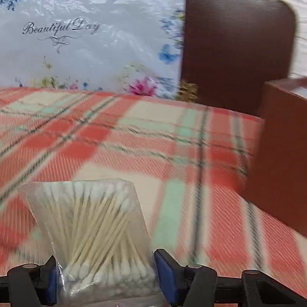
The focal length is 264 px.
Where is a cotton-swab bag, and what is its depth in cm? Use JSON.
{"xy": [93, 226], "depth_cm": 13.3}
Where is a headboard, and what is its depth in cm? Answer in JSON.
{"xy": [236, 48], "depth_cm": 37.0}
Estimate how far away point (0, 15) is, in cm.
43.8
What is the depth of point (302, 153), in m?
0.155
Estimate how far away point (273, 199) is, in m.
0.191
